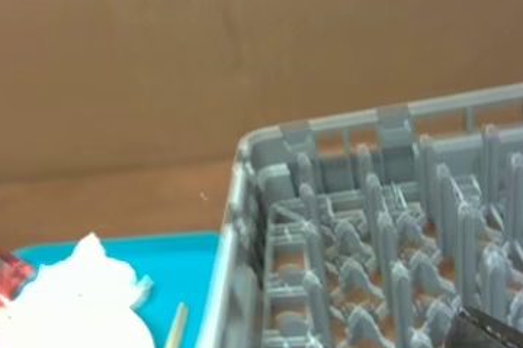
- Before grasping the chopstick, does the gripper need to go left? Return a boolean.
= True
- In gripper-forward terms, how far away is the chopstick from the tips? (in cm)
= 21.0
